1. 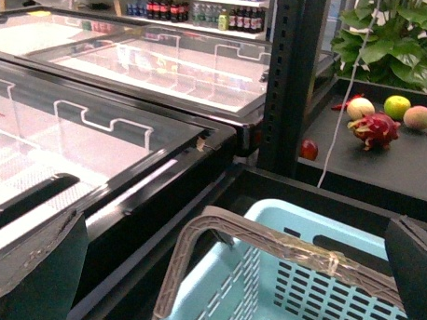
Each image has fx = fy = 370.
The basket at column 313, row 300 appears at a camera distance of 56 cm.
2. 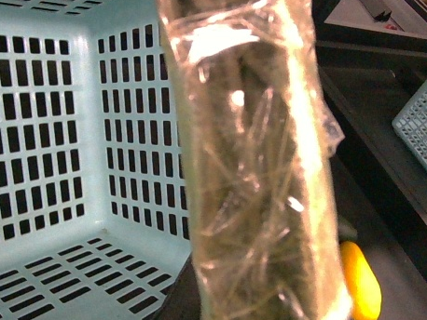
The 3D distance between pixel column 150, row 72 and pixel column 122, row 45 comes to 4 cm.
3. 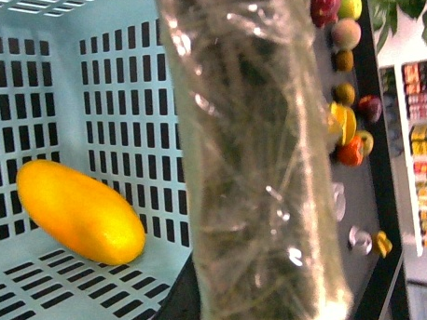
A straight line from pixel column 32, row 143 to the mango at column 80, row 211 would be 9 cm long.
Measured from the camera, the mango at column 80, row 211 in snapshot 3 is 30 cm away.
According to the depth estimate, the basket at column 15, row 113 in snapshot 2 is 29 cm from the camera.
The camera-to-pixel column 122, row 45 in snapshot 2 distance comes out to 30 cm.
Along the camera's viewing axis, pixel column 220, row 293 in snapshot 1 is 45 cm out.
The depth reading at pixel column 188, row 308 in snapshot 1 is 38 cm.
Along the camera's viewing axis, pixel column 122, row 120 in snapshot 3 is 33 cm out.
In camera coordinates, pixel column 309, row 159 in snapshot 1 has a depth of 100 cm.
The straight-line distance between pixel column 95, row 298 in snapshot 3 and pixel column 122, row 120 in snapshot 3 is 15 cm.
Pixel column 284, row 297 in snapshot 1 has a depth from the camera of 58 cm.
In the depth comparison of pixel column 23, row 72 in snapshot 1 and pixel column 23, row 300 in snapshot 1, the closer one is pixel column 23, row 300 in snapshot 1.
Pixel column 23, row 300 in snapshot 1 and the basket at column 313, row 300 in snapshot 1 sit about 55 cm from each other.
